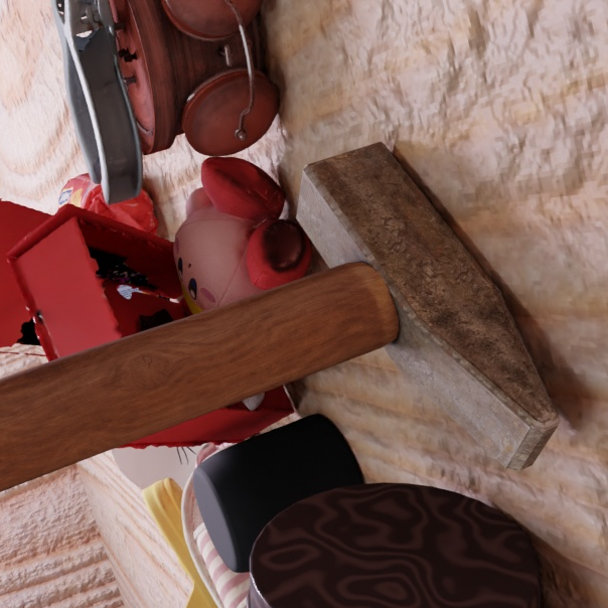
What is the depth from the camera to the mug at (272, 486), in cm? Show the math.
Edge pixels: (207, 529), (339, 429)
True span parallel to the image plane: about 11.5 cm
Apparent span = sqrt((339 - 207)^2 + (529 - 429)^2) = 166 px
Focal length: about 920 px
Depth = focal length * true span / apparent span = 920 * 11.5 / 166 = 63.7 cm
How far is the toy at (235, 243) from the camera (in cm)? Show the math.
Edge pixels: (208, 157), (208, 311)
True span parallel to the image plane: about 9.8 cm
Apparent span = 311 - 157 = 154 px
Depth = focal length * true span / apparent span = 920 * 9.8 / 154 = 58.5 cm
